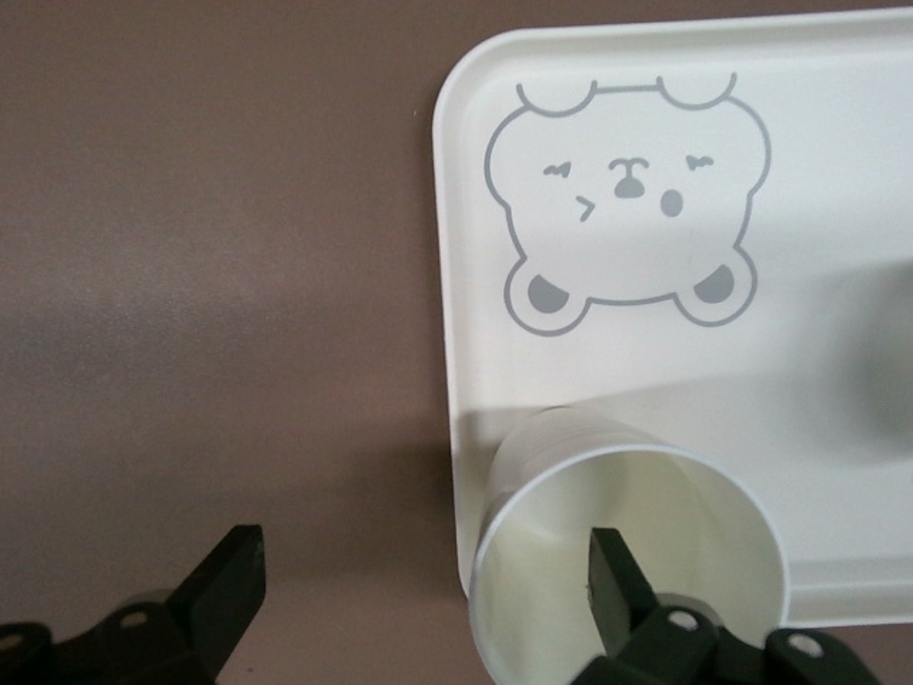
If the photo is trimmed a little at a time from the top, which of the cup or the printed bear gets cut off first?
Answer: the printed bear
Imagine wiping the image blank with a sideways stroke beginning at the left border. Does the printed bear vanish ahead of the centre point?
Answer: no
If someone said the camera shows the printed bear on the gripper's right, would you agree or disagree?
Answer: agree
